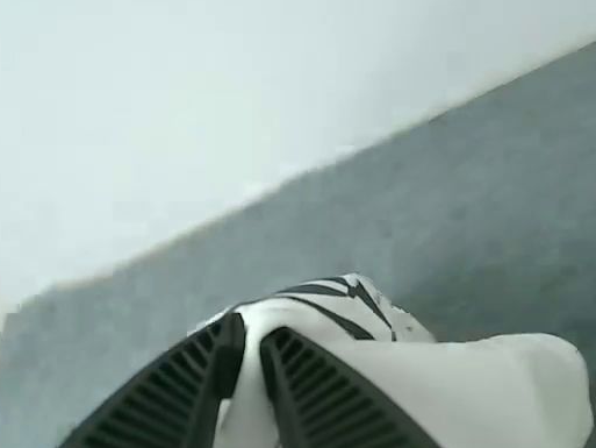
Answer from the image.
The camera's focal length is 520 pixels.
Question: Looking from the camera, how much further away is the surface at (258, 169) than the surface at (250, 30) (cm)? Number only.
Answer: 9.4

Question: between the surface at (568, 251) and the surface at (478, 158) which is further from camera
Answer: surface at (478, 158)

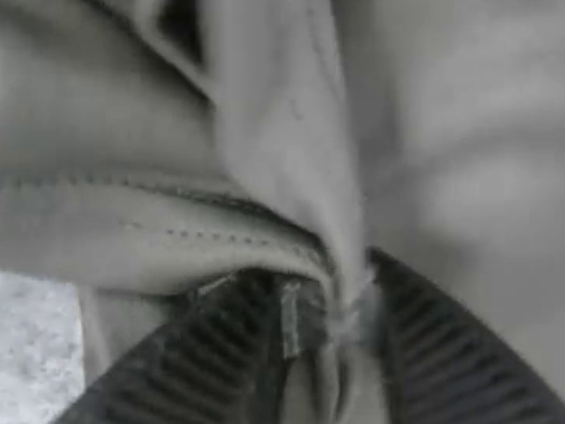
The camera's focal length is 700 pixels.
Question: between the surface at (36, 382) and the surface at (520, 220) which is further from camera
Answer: surface at (36, 382)

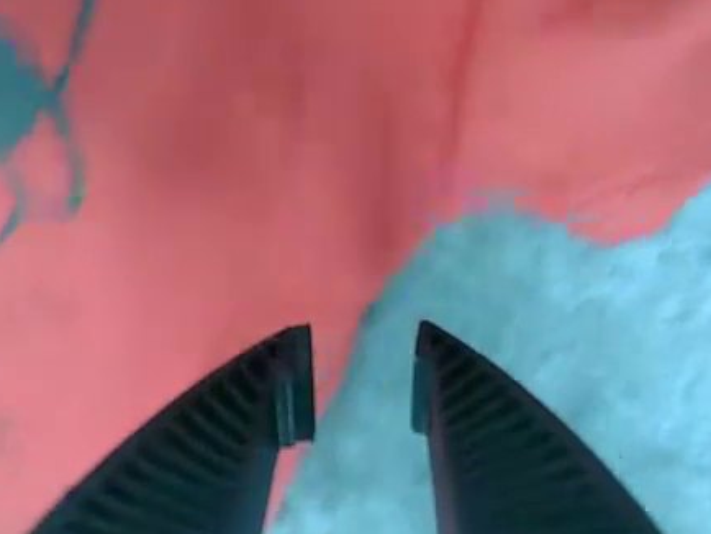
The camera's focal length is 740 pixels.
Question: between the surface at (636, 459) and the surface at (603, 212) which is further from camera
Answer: surface at (636, 459)

